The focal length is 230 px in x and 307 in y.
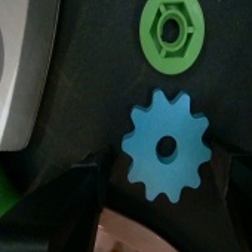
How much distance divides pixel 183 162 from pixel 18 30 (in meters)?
0.097

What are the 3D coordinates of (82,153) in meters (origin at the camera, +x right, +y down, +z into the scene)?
(-0.026, 0.012, 0.143)

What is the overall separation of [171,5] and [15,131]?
0.307 feet

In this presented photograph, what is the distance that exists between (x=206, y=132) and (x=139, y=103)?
41 mm

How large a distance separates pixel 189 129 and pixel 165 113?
1.5 cm

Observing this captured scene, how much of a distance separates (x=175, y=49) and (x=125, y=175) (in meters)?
0.064

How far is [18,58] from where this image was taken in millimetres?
112

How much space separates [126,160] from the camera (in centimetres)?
14.2

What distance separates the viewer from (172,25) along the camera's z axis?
0.399ft

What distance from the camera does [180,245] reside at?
150 mm

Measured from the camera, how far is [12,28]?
0.358 feet

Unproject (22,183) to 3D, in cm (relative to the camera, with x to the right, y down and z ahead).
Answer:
(-6.3, 2.6, 15.1)

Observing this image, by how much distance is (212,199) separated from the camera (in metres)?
0.142

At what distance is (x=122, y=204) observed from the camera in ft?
0.485

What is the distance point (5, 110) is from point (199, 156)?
0.103 metres

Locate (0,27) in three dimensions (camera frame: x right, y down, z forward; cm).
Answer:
(-5.6, -3.3, 10.9)

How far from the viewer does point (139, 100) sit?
0.133m

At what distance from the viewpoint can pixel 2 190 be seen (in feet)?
0.431
